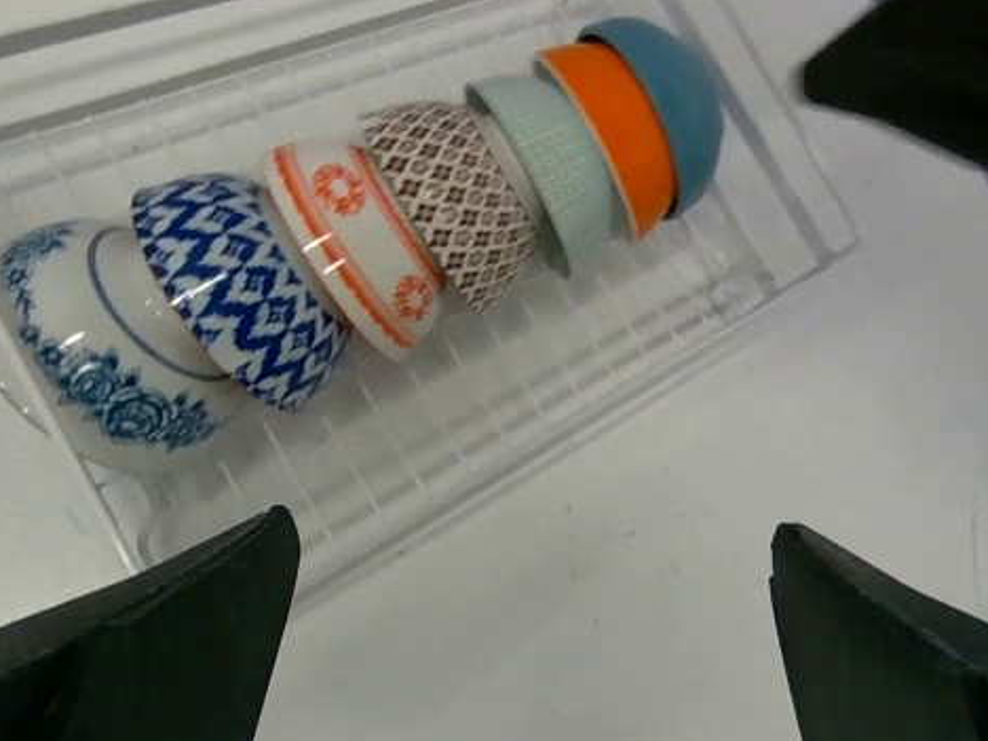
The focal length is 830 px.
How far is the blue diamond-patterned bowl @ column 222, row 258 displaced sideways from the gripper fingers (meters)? About 0.132 m left, I think.
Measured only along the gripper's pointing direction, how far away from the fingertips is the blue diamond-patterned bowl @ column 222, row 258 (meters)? Close to 0.179 m.
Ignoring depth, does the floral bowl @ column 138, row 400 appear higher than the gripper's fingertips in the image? Yes.
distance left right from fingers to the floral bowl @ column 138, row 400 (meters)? My estimate is 0.162 m left.
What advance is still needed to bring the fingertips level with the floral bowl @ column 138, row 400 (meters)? I'd say 0.131 m.
